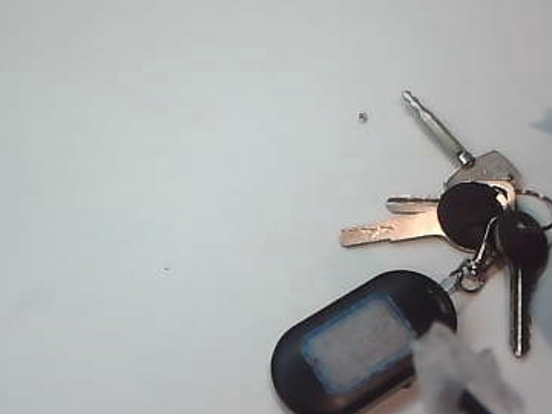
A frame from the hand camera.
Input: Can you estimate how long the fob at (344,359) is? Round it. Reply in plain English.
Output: The longest side of the fob at (344,359) is approximately 0.07 metres.
